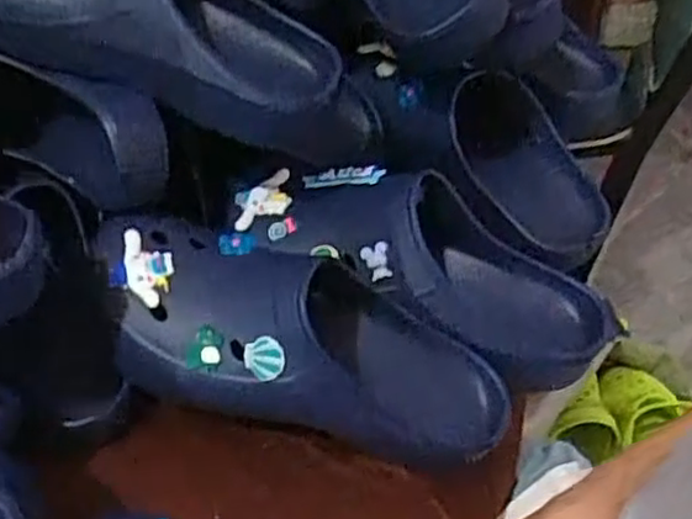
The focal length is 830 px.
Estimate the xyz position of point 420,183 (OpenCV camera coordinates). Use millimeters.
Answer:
(51, -53, 600)

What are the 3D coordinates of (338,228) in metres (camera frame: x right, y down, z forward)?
(-0.006, -0.022, 0.615)

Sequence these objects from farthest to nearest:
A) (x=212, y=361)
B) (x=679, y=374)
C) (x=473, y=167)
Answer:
(x=679, y=374) → (x=473, y=167) → (x=212, y=361)

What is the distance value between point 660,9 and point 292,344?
791mm

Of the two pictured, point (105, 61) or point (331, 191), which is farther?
point (331, 191)

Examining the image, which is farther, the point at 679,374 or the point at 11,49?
the point at 679,374

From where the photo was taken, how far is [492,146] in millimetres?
742

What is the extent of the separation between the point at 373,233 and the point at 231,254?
0.112 metres

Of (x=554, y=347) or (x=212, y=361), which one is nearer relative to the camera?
(x=212, y=361)

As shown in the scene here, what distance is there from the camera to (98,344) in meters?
0.558

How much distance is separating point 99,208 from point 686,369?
3.480 feet

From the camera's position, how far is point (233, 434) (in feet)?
1.926

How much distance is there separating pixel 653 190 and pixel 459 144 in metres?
1.100

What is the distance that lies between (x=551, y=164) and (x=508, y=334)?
8.05 inches

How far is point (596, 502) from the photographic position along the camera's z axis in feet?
1.437

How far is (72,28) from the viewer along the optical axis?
1.723ft

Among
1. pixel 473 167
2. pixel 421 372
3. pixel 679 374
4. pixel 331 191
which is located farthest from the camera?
pixel 679 374

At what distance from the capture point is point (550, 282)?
0.657m

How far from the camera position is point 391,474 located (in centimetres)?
56.4

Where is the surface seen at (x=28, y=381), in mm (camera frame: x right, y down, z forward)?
(-222, 85, 561)

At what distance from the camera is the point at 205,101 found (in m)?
0.546

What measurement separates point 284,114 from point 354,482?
254 mm

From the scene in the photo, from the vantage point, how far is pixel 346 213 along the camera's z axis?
0.623 m
